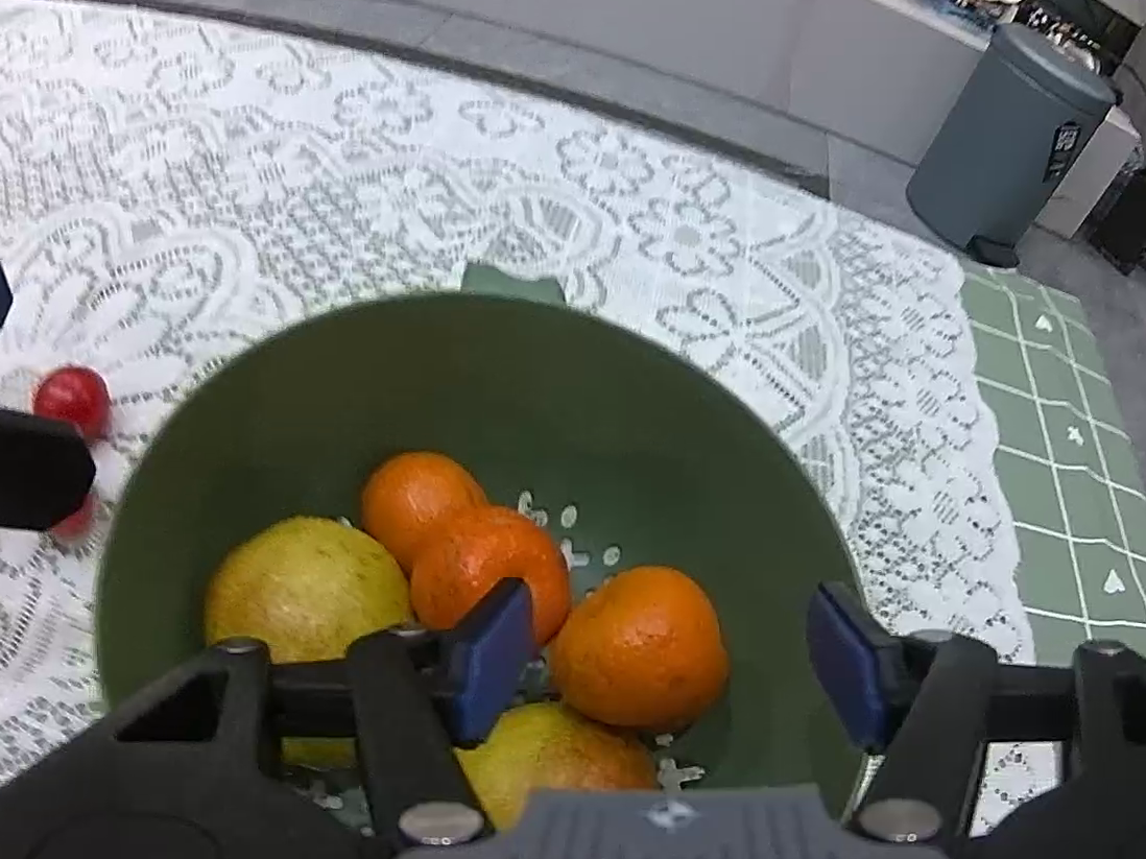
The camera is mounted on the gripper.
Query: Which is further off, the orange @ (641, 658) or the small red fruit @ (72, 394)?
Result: The small red fruit.
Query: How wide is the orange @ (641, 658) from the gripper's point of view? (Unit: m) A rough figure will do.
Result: 0.04 m.
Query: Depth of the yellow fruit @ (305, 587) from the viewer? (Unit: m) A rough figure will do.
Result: 0.18 m.
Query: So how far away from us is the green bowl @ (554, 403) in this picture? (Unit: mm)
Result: 250 mm.
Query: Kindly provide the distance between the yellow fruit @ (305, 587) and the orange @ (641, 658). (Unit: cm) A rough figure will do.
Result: 9 cm.
